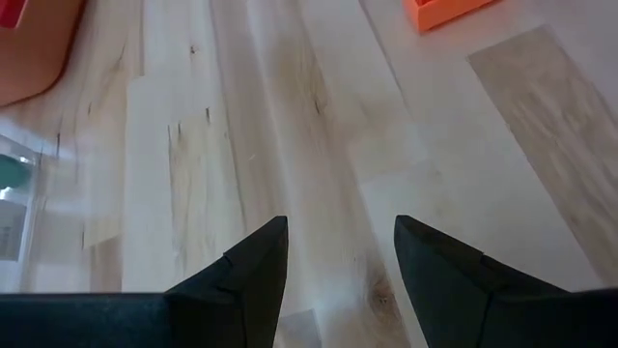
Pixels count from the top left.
- How far does the hand have to reach forward to get level with the orange block at (426, 19)? Roughly is fine. Use a full sentence.
- The axial distance from the jaws to the orange block at (426, 19) is 13 cm.
- From the wrist cam's point of view, where is the orange block at (426, 19) relative to the gripper's aim, horizontally and vertically? Roughly is fine. Use a full sentence.
- Before approaching the orange block at (426, 19), the arm must first move 6 cm to the right and 8 cm up.
